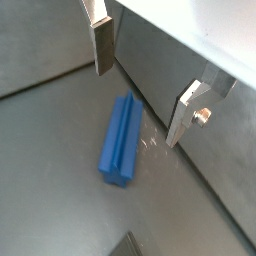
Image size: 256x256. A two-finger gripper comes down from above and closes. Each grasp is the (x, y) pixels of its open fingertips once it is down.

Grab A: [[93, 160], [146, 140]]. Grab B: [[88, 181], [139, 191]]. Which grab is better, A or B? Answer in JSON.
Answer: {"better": "A", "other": "off_balance"}

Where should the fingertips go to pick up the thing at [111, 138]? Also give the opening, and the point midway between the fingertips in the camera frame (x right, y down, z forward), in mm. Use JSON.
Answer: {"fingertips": [[101, 135], [144, 146]], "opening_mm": 65, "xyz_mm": [-3, 13, 232]}

